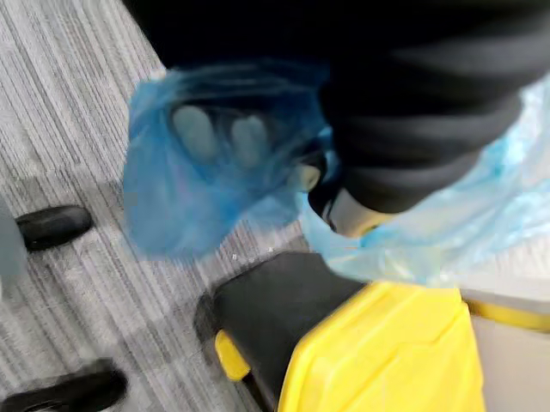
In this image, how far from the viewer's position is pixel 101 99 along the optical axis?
55.1 cm

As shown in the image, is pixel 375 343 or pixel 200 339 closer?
pixel 375 343

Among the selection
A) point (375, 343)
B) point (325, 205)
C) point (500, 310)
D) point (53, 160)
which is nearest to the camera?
point (325, 205)

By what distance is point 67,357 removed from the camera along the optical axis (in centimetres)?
50.7

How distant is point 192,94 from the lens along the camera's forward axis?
0.086 meters

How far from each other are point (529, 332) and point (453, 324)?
0.152m

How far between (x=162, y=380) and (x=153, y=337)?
10.0cm

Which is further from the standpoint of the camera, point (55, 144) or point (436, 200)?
point (55, 144)

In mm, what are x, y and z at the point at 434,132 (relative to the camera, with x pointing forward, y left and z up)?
(51, -30, 16)

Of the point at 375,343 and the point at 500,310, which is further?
the point at 500,310

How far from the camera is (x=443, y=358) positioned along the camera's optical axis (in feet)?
1.031

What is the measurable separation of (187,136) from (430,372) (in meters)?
0.361

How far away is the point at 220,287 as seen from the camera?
620 millimetres

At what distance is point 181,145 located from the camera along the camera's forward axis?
0.342ft

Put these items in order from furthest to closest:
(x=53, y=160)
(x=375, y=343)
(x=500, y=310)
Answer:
(x=53, y=160) > (x=500, y=310) > (x=375, y=343)

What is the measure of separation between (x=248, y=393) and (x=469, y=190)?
2.427ft

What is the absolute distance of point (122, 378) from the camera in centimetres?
54.5

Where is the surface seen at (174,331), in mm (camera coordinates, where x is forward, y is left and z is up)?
(589, 242, -269)

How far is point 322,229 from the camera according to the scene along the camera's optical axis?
0.126 metres

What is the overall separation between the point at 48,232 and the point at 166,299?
25.4 centimetres

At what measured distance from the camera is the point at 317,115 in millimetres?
85

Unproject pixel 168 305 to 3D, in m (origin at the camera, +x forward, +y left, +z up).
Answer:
(0.585, 0.254, -0.210)

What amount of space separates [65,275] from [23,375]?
0.195m
